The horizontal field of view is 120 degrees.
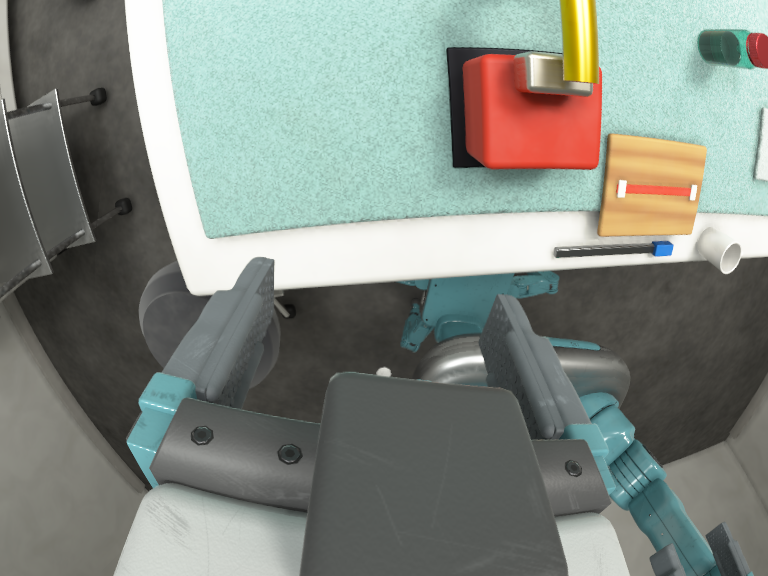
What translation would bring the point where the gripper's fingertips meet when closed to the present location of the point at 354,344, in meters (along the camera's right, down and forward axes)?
(-0.135, 0.253, 1.518)

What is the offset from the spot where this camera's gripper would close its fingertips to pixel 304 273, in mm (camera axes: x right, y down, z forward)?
(-140, -32, 483)

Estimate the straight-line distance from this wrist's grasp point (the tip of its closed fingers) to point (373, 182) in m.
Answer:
0.410

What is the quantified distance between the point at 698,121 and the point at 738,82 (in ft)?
0.516

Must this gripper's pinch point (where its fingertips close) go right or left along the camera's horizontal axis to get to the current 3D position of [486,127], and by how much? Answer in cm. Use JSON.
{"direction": "right", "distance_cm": 11.7}

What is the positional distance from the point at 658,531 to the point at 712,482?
344.9cm

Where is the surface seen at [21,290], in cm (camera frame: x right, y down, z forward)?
(-233.8, 1.6, 155.3)

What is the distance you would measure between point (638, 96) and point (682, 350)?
2.054 m

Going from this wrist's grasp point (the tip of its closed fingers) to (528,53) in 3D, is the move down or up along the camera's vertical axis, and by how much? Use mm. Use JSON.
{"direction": "up", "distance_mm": 240}

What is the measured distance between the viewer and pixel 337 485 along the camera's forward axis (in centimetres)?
3.8

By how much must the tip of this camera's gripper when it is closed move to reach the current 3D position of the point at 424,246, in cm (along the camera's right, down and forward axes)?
(6.8, -7.6, 45.5)

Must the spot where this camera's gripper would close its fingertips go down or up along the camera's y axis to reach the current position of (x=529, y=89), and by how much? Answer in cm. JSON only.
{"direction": "up", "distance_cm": 20.7}

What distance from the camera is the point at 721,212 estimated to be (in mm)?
529

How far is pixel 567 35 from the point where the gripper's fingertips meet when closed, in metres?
0.305

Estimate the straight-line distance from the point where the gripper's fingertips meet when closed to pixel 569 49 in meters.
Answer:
0.298

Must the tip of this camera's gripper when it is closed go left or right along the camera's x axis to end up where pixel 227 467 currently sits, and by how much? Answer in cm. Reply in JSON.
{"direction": "left", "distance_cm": 2.8}

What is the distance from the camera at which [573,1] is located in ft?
0.747

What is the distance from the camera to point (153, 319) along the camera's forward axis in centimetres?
88.5

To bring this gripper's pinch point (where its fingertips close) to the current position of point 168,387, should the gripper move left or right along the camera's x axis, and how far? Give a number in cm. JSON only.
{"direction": "left", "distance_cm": 5.3}

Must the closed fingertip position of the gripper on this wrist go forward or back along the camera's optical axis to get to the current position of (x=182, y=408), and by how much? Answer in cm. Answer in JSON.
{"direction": "back", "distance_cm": 9.3}
